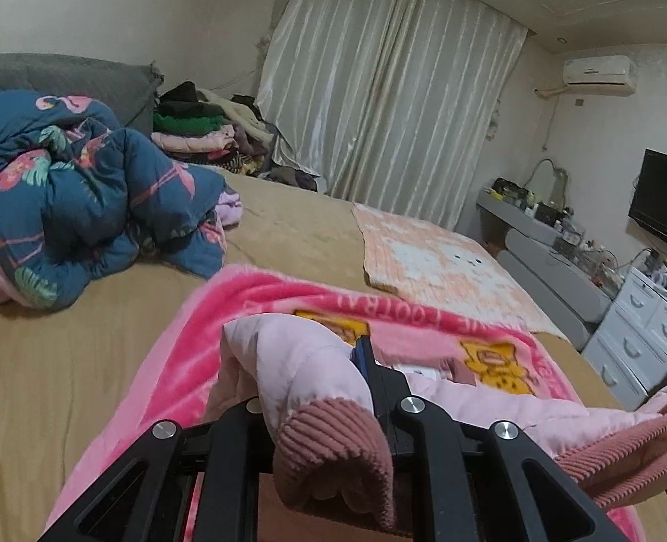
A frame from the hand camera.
Say the depth of the surface at [83, 203].
Answer:
approximately 0.47 m
Need to know if the surface at [92, 421] is further from the camera than the surface at [268, 211]. (yes/no)
Answer:
no
Tell me the distance from the viewpoint to the surface at [356, 79].
Answer:
approximately 2.24 m
So is the surface at [132, 114] further from the camera than 0.7 m, would you say? (yes/no)
Answer:
yes
What's the z-distance of the surface at [437, 124] from the camera?
Answer:
approximately 2.44 m
Say how far the surface at [437, 124] is from the surface at [494, 45].
Answer:
approximately 1.08 m
Give the depth of the surface at [494, 45] relative to the camera.
Answer:
approximately 2.02 m
